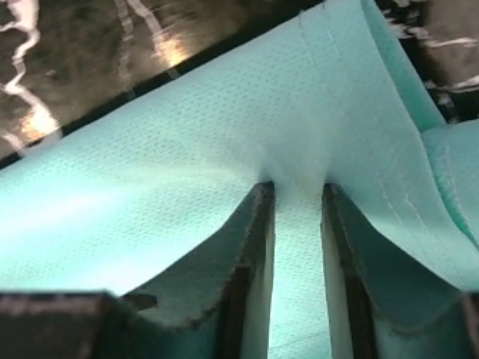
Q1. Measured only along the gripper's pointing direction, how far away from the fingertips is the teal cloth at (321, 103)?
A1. Approximately 0.9 cm.

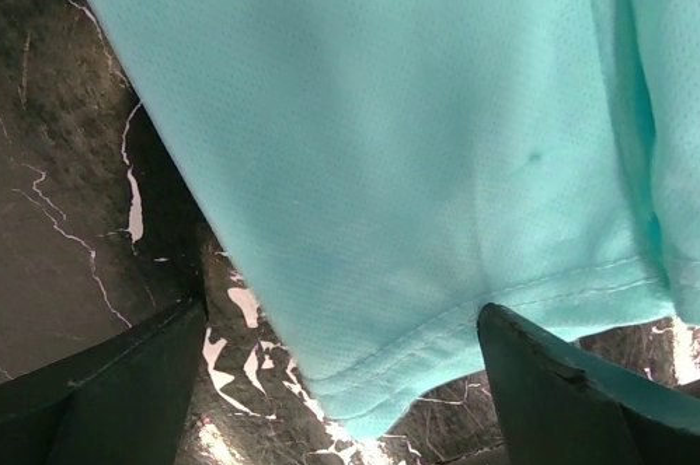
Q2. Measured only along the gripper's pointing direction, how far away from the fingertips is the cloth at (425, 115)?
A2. Approximately 2.3 cm.

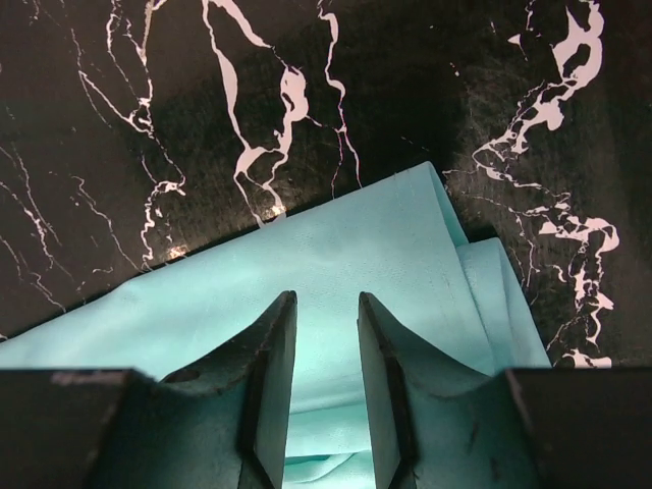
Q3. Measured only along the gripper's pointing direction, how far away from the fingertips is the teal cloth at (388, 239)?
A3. Approximately 3.3 cm.

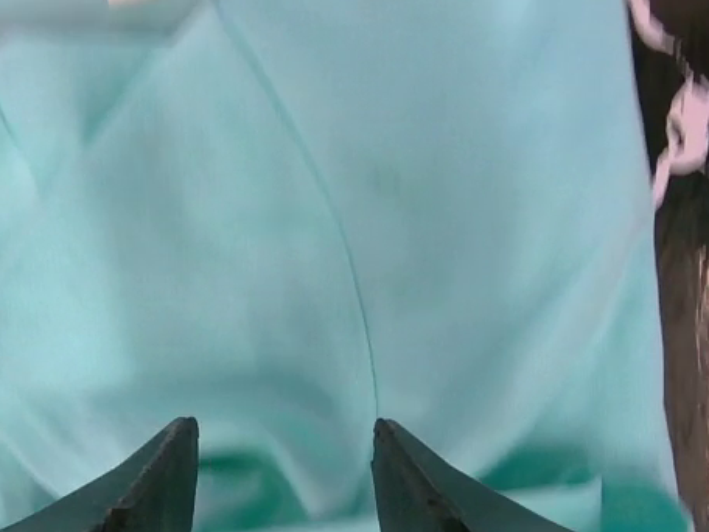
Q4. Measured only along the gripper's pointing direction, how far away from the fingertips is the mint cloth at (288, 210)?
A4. Approximately 6.3 cm.

